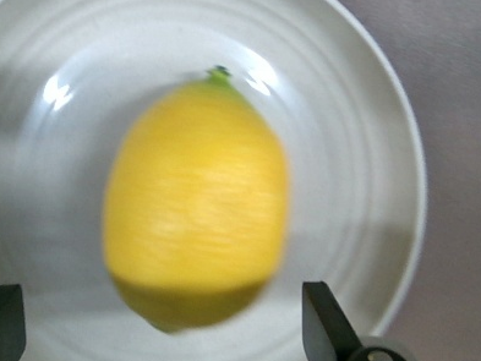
the lemon at column 196, row 193 lateral position vs fingertips: 1.1 centimetres right
the lemon at column 196, row 193 camera depth: 13.0 centimetres
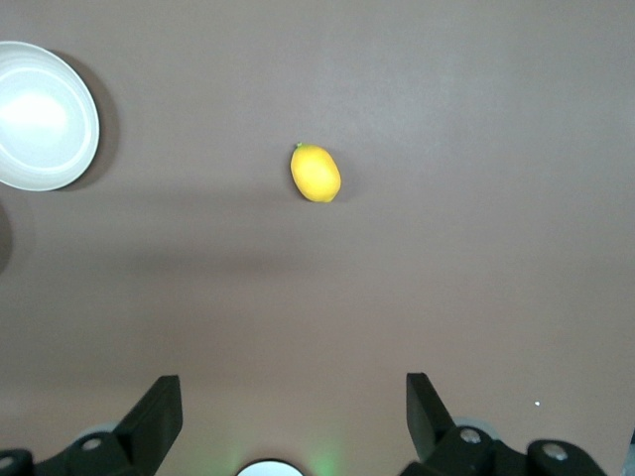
the lemon at column 314, row 169 lateral position vs fingertips: 0.6 centimetres right
the lemon at column 314, row 169 camera depth: 50.7 centimetres
